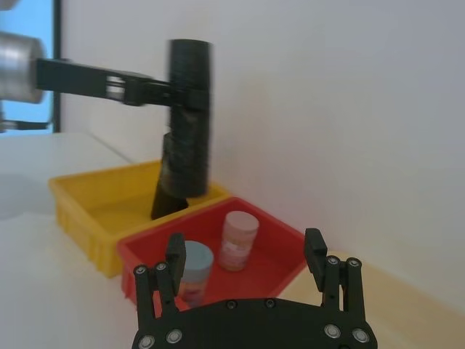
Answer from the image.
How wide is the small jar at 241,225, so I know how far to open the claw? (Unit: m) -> 0.045 m
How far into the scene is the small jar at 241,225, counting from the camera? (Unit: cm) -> 41.5 cm
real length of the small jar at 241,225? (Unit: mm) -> 90 mm
